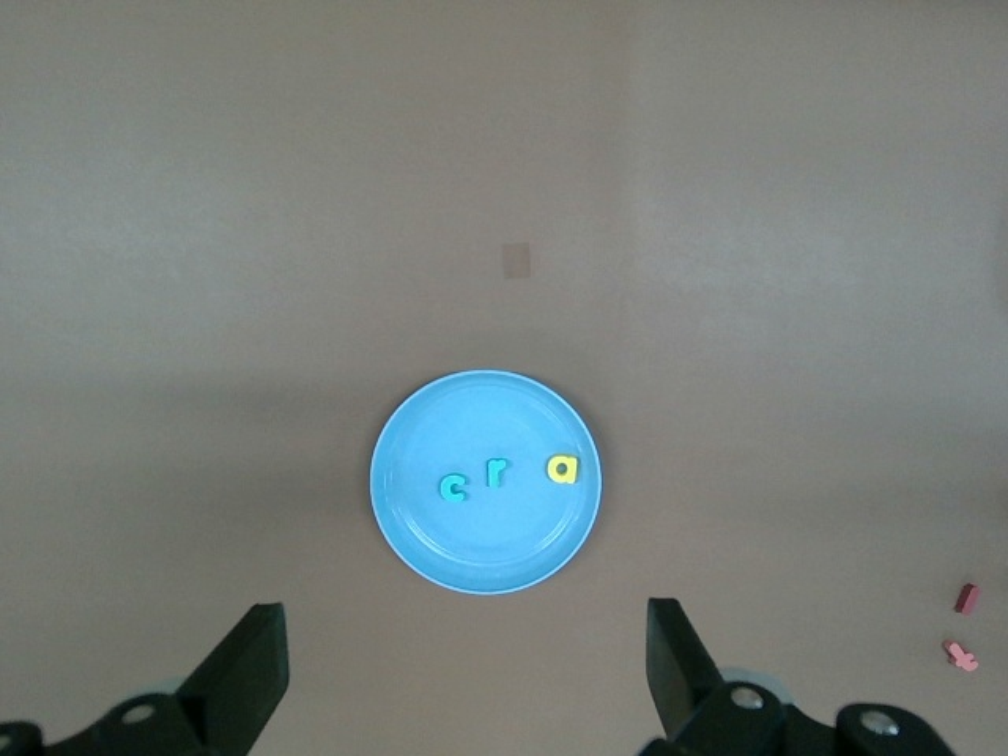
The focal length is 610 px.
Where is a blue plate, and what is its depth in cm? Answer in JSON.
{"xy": [484, 463], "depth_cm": 54.3}
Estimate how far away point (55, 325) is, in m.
0.53
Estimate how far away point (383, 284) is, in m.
0.53
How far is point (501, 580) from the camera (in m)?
0.54
